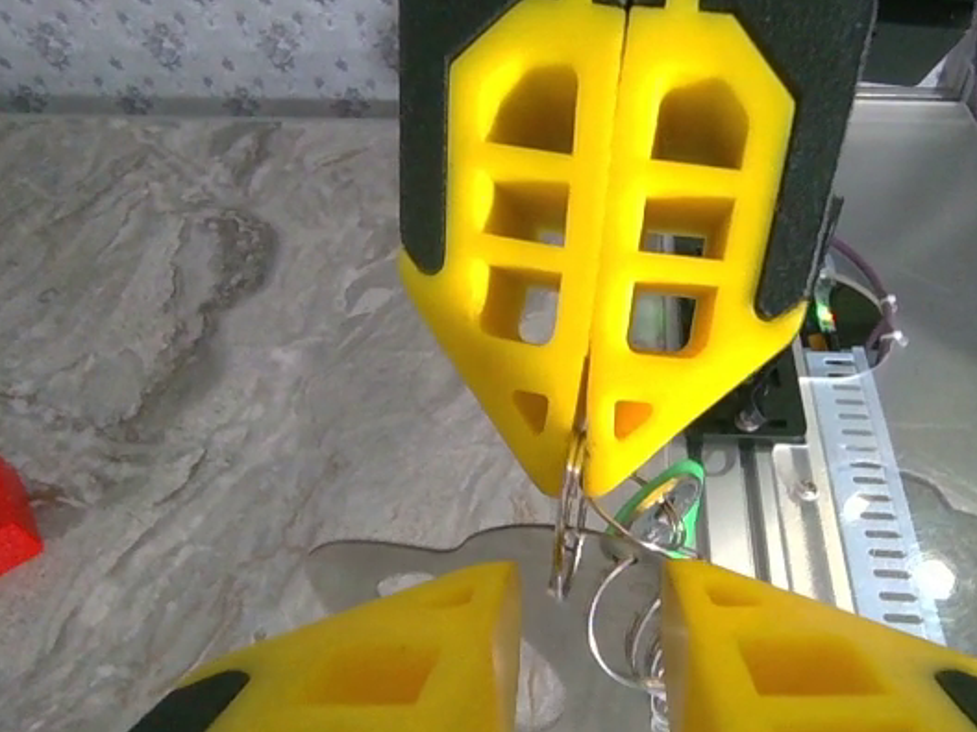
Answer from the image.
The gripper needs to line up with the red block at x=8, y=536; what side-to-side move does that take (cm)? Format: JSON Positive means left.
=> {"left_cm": 29.1}
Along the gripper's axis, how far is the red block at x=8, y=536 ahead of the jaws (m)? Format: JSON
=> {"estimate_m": 0.209}
